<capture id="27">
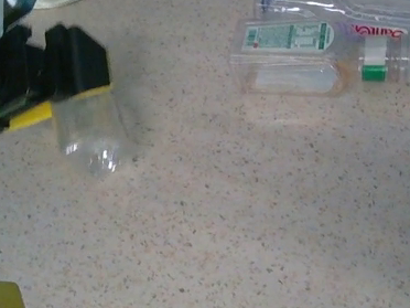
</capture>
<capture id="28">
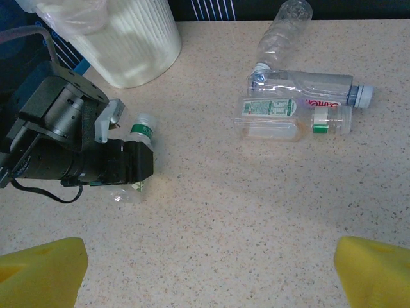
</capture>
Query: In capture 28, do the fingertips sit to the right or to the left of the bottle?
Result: left
